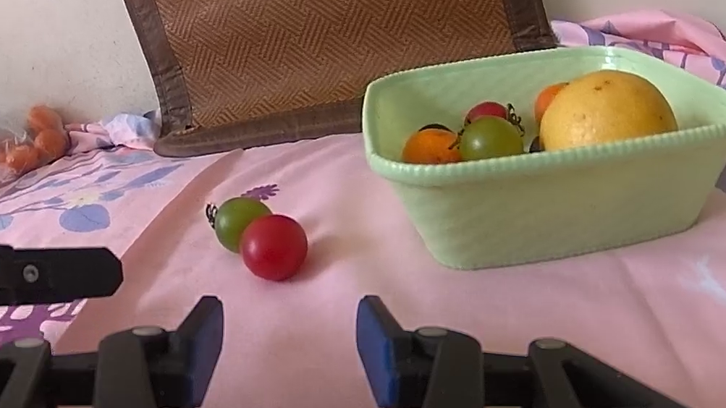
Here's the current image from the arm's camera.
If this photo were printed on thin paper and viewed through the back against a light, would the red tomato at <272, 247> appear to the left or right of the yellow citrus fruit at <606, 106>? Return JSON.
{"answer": "right"}
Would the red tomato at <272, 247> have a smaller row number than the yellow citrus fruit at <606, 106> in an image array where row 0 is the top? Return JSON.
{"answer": "no"}
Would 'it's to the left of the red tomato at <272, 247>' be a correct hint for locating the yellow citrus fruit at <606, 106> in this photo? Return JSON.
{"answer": "no"}
